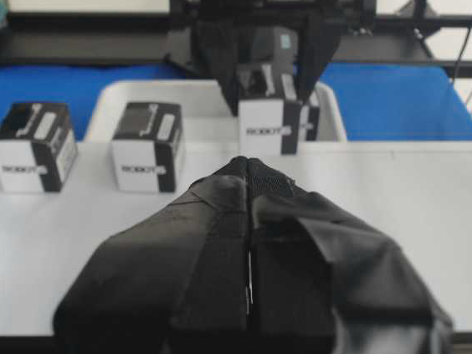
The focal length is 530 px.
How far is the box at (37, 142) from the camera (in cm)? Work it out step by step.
Real size ≈ 7.5 cm
Edges: (37, 103), (37, 192)
Size in the image = 192 − 103 = 89 px
Distance = focal length × real size ÷ size in the image = 530 × 7.5 ÷ 89 = 44.7 cm
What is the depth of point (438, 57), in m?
1.774
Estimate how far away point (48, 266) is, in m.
0.387
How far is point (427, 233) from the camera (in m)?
0.422
